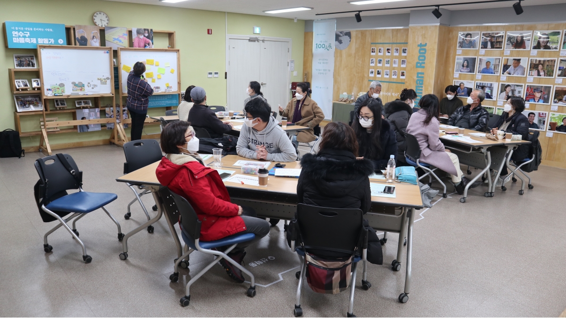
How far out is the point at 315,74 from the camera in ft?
35.9

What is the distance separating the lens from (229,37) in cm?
973

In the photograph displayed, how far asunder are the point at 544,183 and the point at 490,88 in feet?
7.90

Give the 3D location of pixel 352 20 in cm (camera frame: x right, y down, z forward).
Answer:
(165, -330, 992)

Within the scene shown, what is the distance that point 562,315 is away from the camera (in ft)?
9.60

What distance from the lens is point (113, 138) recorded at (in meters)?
8.23

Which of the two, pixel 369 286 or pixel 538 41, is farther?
pixel 538 41

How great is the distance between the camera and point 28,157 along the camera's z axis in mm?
6980

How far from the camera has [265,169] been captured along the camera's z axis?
3305mm

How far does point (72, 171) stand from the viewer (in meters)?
3.71

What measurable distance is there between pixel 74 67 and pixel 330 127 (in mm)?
6188

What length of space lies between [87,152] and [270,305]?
5865 mm

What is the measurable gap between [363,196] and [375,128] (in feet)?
4.60

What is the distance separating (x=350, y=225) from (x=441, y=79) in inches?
269

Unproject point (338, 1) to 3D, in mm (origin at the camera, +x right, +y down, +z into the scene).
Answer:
(990, -2811, 7406)

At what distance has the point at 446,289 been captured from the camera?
3254 mm

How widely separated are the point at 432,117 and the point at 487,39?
3809 mm

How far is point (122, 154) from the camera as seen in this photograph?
290 inches

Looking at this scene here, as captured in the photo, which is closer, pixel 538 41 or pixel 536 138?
pixel 536 138

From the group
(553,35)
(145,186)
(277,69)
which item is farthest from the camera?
(277,69)

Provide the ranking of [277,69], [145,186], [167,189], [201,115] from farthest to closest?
[277,69], [201,115], [145,186], [167,189]

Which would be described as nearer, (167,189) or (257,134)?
(167,189)

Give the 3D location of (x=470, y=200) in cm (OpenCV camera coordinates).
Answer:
(247, 54, 547)
